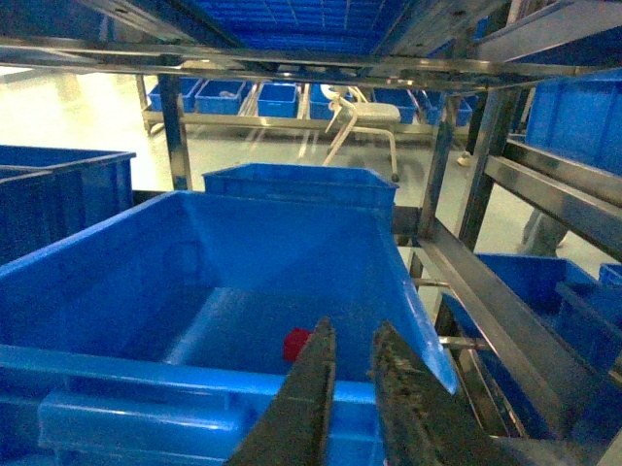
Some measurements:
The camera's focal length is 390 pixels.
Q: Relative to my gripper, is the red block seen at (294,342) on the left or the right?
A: left
